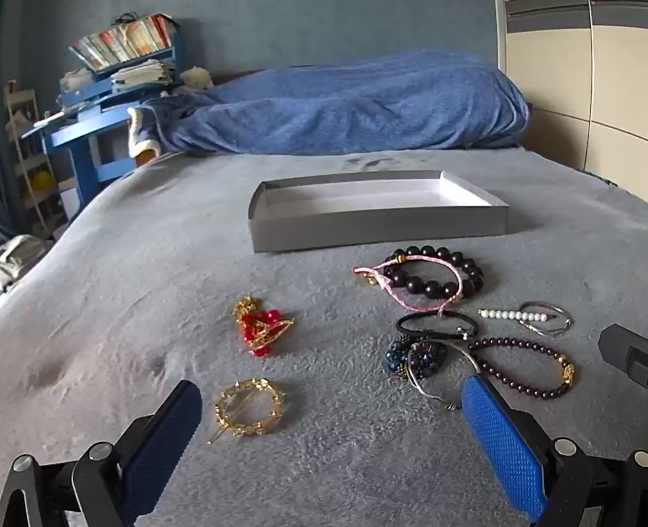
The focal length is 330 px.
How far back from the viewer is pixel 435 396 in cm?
16.0

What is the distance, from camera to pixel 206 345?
216 mm

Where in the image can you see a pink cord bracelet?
(407,301)

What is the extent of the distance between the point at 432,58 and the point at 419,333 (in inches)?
50.89

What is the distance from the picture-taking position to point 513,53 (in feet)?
4.795

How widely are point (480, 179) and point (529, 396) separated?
542 mm

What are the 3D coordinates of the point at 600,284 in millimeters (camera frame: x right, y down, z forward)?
(282, 14, 243)

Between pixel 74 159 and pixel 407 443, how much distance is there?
6.654 feet

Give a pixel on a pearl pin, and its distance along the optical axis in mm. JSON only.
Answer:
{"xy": [508, 315], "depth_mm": 217}

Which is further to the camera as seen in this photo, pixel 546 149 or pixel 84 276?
pixel 546 149

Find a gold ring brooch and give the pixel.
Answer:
(249, 409)

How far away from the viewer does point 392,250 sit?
0.320 meters

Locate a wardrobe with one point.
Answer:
(624, 74)

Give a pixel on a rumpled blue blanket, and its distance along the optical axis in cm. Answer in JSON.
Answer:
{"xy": [360, 101], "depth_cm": 98.7}

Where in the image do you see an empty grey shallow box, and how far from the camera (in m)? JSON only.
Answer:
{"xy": [376, 227], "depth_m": 0.324}

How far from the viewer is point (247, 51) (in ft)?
4.865

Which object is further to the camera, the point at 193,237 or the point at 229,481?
the point at 193,237

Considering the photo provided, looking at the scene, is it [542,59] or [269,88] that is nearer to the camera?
[269,88]

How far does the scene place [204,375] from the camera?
0.190 meters

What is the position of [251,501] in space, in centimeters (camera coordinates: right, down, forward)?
(-3.3, 10.4, 11.3)

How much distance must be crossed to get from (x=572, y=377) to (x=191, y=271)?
340 millimetres

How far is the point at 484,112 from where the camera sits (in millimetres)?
885

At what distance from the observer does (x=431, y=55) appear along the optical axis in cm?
109.4
